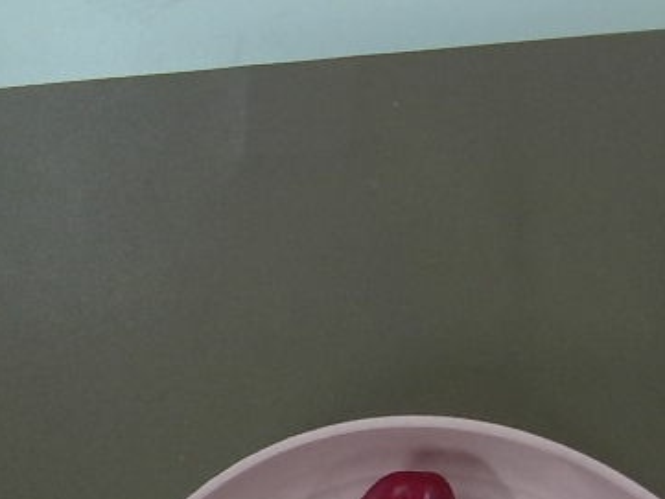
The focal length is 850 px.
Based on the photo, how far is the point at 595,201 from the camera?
0.834ft

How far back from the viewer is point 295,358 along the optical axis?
269 mm

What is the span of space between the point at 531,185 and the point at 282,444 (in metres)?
0.108

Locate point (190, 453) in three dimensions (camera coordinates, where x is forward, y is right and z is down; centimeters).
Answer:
(27.1, -4.5, 6.6)

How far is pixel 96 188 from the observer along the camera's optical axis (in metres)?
0.309

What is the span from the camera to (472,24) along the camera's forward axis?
0.384 m

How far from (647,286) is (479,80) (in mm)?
84

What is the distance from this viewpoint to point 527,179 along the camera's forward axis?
0.861 ft

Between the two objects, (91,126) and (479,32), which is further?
(479,32)

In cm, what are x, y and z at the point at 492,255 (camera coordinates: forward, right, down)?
(25.9, 4.9, 0.2)

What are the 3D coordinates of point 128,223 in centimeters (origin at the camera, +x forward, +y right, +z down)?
(30.1, -7.1, -0.9)

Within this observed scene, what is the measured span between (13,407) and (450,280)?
0.157m

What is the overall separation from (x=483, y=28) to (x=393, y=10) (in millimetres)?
44

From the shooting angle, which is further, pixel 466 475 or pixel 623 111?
pixel 623 111

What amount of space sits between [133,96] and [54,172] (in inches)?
1.58

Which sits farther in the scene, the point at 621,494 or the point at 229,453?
the point at 229,453

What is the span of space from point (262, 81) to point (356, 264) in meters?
0.075

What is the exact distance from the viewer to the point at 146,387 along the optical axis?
28.2 centimetres

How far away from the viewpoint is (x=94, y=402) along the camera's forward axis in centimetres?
28.6

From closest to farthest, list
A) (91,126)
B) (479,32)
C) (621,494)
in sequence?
(621,494)
(91,126)
(479,32)

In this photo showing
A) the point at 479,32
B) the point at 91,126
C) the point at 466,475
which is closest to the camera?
the point at 466,475

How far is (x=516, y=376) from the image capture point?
24.7 centimetres

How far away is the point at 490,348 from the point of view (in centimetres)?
25.1
